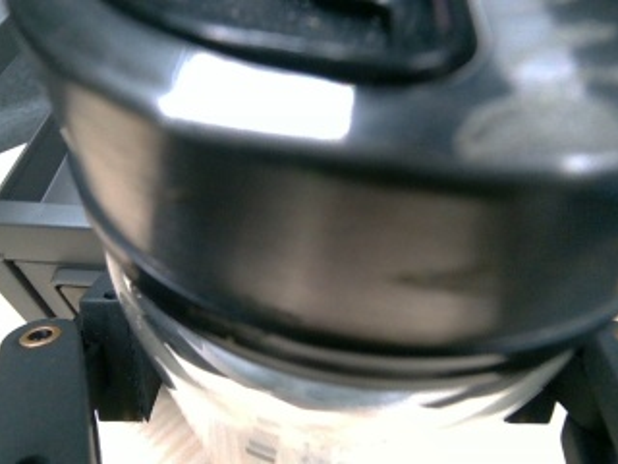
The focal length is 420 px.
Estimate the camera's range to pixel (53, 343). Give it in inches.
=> 2.5
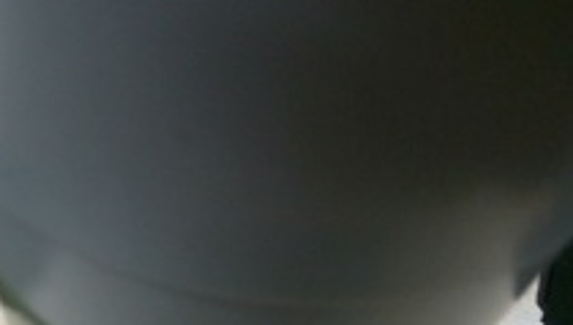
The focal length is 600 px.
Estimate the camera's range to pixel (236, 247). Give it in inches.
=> 1.5
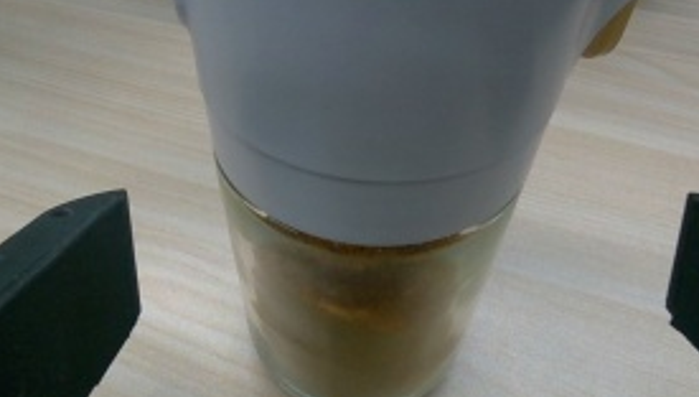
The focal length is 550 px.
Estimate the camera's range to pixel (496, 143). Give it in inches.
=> 3.3
